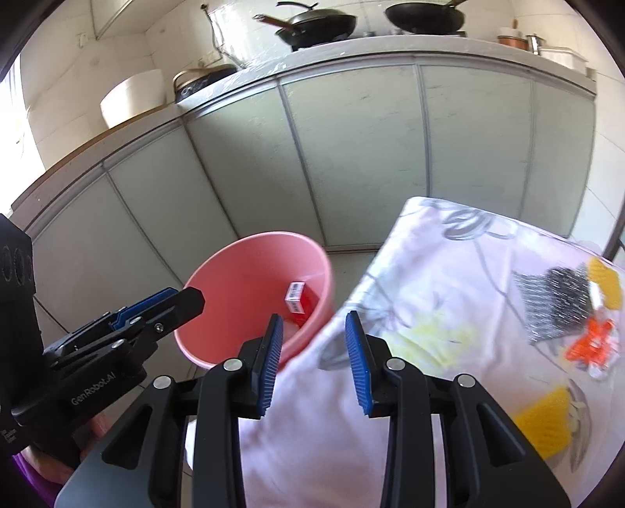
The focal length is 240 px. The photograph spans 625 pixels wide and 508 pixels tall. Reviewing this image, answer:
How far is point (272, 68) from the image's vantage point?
0.516 m

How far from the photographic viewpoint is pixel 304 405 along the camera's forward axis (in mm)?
179

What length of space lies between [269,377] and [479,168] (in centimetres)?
82.4

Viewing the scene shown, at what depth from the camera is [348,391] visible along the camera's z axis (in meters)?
0.185

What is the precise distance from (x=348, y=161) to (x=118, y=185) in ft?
2.258

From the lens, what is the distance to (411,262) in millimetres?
268

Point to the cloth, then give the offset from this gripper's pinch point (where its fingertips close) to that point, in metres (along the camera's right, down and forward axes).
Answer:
(449, 296), offset (0.142, 0.003, 0.096)

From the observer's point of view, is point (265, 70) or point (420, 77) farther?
point (265, 70)

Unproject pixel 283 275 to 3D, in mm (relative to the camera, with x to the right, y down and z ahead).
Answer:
(-53, 28, 415)

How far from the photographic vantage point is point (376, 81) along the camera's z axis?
0.510 m

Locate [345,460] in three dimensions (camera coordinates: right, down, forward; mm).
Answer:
(25, 159, 140)

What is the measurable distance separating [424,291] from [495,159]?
66.2 cm

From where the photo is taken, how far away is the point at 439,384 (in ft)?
0.231

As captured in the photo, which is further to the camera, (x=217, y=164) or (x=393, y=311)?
(x=217, y=164)

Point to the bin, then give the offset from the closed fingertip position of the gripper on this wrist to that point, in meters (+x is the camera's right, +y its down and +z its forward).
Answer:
[250, 281], offset (-0.113, 0.003, 0.283)

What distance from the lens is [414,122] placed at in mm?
569

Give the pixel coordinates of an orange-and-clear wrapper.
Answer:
(593, 340)

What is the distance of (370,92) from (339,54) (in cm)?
14.1

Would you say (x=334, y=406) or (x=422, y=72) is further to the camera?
(x=422, y=72)

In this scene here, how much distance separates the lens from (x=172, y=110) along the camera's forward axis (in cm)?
59.8
